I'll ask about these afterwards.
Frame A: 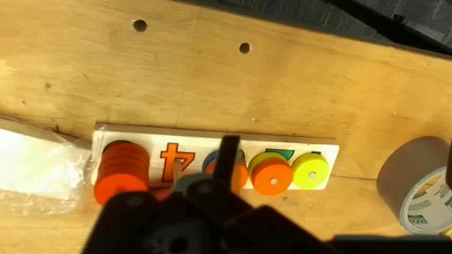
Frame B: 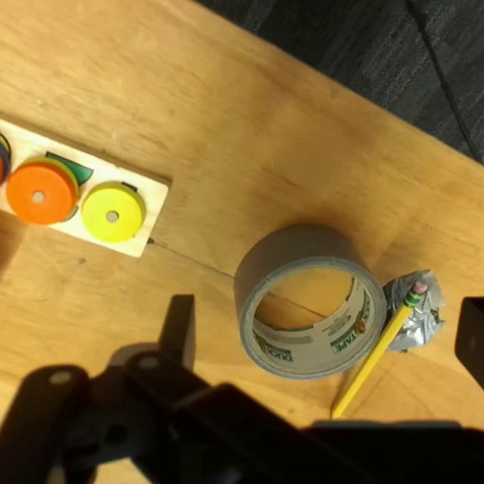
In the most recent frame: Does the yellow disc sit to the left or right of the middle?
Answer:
left
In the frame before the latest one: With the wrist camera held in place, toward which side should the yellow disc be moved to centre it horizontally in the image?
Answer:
left
